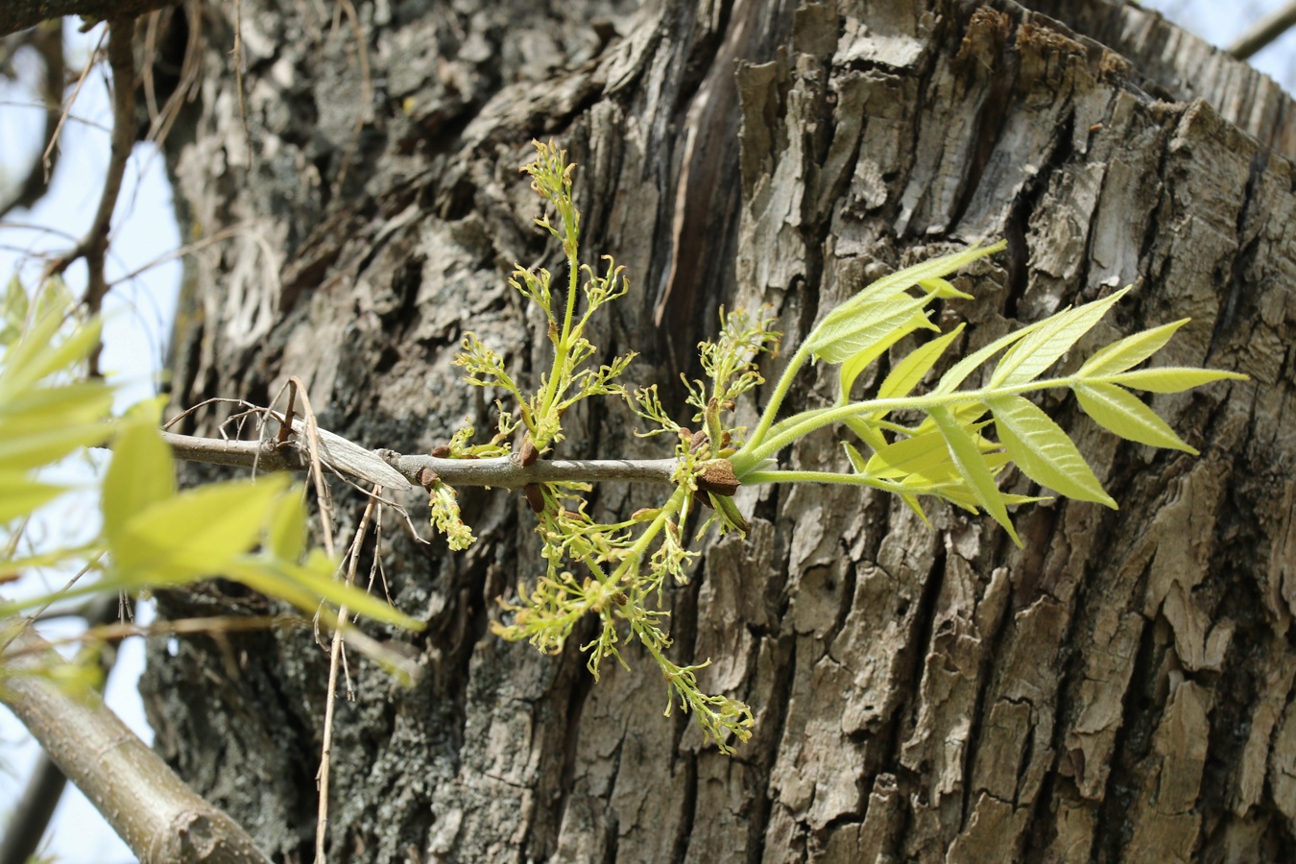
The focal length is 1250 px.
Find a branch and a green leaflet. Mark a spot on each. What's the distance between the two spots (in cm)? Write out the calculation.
Branch: pixel (415, 464), depth ≈ 36.8 cm
Green leaflet: pixel (314, 586), depth ≈ 20.5 cm
Offset across the image ≈ 2.1 cm
Depth offset = 36.8 - 20.5 = 16.3 cm
Total distance = √(offset across the image² + depth offset²) = √(2.1² + 16.3²) = 16.4 cm
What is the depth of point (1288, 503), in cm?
46.0
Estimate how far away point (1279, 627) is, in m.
0.460
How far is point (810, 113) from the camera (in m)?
0.496
